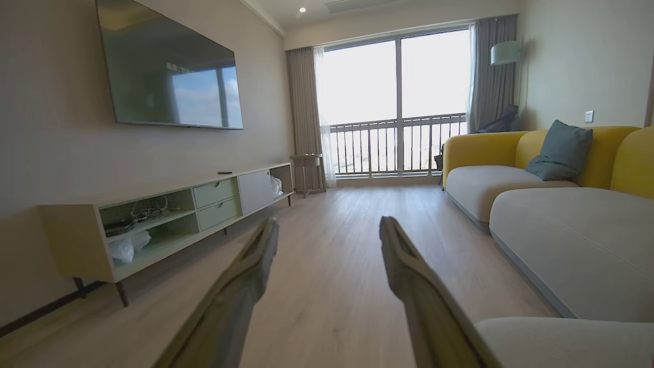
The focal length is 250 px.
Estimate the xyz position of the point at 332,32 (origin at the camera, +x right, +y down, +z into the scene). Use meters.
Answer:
(0.083, -1.923, 3.195)

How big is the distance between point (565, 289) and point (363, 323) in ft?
2.153

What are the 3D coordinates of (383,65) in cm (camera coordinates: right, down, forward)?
(74.1, -153.7, 326.0)

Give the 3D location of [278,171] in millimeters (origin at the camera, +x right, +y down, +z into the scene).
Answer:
(-491, -124, 2581)

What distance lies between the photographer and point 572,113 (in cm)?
188.0

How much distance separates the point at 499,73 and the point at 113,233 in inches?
144.56

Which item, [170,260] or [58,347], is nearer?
[58,347]

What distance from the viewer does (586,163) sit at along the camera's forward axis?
49.90 inches

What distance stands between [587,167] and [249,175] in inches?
82.33

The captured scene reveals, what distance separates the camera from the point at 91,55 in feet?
4.162

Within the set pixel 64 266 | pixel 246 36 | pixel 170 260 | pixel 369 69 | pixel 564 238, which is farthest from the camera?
pixel 369 69

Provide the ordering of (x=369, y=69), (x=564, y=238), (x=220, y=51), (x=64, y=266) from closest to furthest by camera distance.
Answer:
(x=564, y=238)
(x=64, y=266)
(x=220, y=51)
(x=369, y=69)

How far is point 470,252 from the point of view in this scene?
1.360 metres

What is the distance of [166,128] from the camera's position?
1.676 metres

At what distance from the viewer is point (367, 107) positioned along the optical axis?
3.411m

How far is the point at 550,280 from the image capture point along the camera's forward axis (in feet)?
2.755

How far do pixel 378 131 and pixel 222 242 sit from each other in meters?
2.456

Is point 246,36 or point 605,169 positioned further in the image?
point 246,36

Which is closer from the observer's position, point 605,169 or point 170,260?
point 605,169

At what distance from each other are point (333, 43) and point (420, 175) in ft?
6.775

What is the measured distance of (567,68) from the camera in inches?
74.63

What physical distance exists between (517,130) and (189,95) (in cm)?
318.2

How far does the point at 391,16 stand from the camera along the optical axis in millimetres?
2984
